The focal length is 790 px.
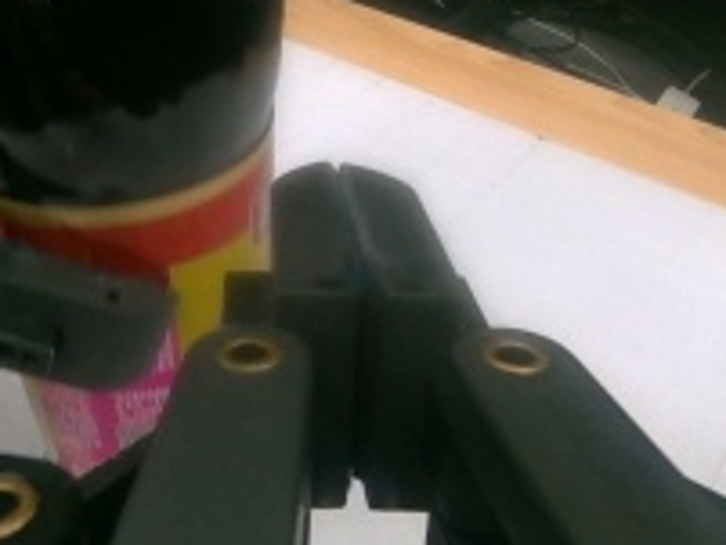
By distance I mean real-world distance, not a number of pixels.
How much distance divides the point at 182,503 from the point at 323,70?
386mm

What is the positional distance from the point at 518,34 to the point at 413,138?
65.39 inches

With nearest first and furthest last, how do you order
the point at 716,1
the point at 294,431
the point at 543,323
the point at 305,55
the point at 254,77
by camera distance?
the point at 294,431, the point at 254,77, the point at 543,323, the point at 305,55, the point at 716,1

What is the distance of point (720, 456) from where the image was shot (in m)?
0.261

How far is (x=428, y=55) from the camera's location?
1.536 ft

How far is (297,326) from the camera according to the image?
3.21 inches

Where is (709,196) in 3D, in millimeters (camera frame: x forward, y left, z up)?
(384, -160, 36)

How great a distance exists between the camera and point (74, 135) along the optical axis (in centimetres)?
11.2

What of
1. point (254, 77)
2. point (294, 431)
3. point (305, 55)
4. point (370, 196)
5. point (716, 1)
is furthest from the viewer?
point (716, 1)

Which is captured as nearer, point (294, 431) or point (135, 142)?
point (294, 431)

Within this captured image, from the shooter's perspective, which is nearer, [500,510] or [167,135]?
[500,510]

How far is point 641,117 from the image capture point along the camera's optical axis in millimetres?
434

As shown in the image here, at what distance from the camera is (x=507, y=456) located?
0.207 ft

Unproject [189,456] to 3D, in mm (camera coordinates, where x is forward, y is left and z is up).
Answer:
(60, 13, -14)

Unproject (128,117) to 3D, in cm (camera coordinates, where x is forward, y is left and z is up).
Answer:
(11.2, 3.5, 2.3)

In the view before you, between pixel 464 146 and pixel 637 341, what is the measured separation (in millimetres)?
127

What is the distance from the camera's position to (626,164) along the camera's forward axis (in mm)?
399

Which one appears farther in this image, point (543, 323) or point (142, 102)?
point (543, 323)

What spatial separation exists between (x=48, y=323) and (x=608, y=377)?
20.8 cm

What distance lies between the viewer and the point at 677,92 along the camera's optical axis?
5.531 ft

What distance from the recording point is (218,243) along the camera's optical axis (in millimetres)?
132

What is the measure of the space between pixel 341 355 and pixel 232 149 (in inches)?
2.27

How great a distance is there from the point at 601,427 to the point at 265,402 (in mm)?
27
